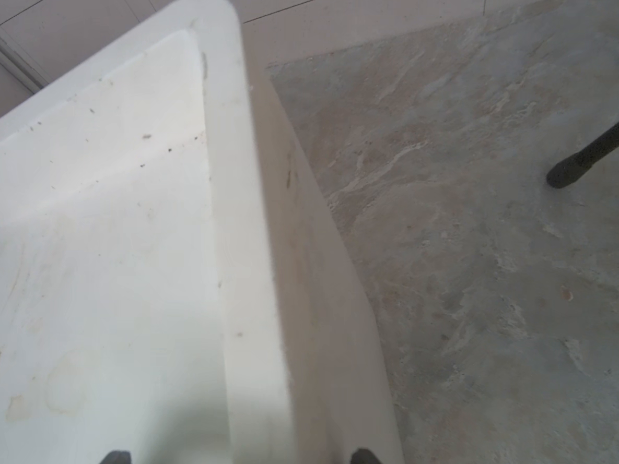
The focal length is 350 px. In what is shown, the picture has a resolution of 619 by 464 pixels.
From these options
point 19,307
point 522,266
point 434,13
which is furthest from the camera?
point 434,13

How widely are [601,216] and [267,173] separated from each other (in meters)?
0.329

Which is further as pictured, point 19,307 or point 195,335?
point 19,307

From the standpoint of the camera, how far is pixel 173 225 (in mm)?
131

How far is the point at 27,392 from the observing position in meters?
0.118

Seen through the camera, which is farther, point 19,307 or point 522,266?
point 522,266

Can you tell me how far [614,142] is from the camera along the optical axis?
304 millimetres

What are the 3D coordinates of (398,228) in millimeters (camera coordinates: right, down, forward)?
(83, -1, 375)

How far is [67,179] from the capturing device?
15.4 cm

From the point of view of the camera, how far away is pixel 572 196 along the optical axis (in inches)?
13.54

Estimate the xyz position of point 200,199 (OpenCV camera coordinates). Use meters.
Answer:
(-0.042, -0.011, 0.132)

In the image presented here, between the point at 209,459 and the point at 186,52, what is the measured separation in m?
0.127

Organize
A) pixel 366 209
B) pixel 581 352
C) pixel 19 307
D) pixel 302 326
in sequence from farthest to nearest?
pixel 366 209, pixel 581 352, pixel 19 307, pixel 302 326

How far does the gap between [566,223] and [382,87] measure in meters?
0.235

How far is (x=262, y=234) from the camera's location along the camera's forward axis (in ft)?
0.286

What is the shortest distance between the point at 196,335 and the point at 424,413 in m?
0.250

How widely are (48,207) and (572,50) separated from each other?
1.549ft

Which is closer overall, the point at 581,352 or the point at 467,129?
the point at 581,352

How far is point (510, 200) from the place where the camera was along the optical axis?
1.171 ft

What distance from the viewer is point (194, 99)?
0.439 feet

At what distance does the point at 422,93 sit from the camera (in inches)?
17.37

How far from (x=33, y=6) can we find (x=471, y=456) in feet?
2.460

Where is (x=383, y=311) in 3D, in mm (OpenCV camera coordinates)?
(65, 70, 342)
